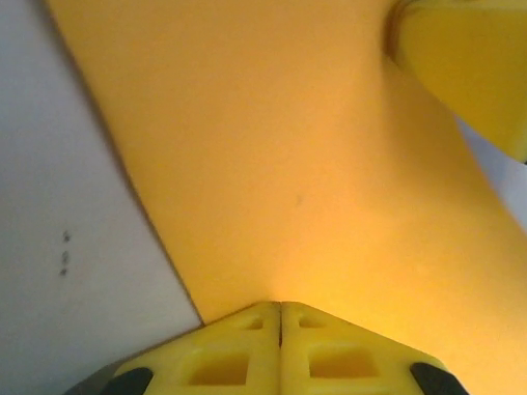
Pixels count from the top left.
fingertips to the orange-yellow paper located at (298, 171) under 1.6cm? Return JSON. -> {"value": false}
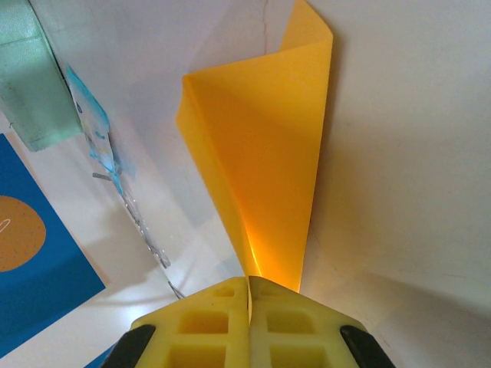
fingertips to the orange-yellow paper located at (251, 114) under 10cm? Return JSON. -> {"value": true}
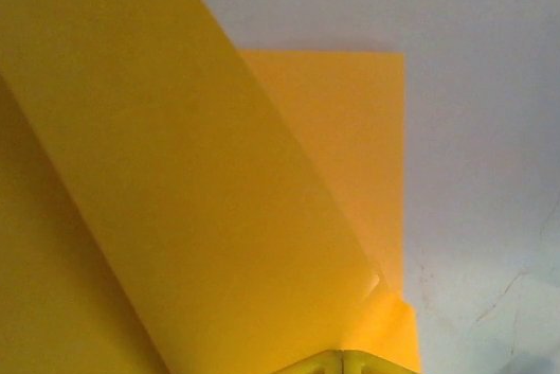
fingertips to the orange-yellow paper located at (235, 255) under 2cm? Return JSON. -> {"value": false}
